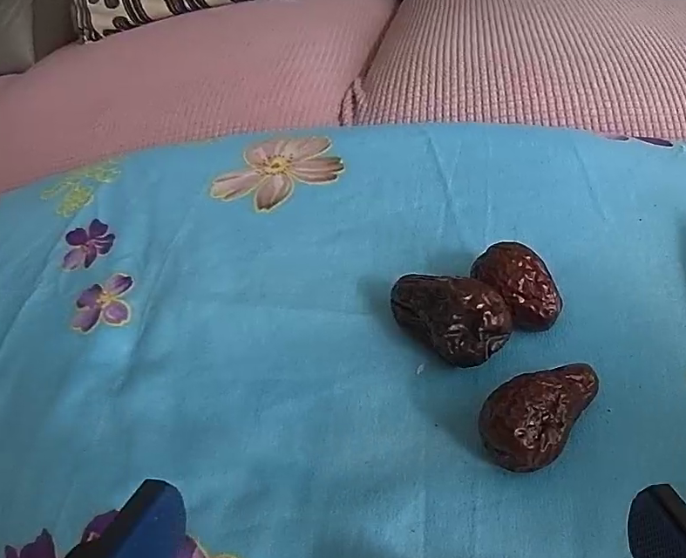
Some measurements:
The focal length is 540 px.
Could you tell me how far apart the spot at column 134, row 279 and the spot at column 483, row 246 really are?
19.6 cm
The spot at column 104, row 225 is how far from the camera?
33.8 cm
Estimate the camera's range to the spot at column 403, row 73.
46.9 cm
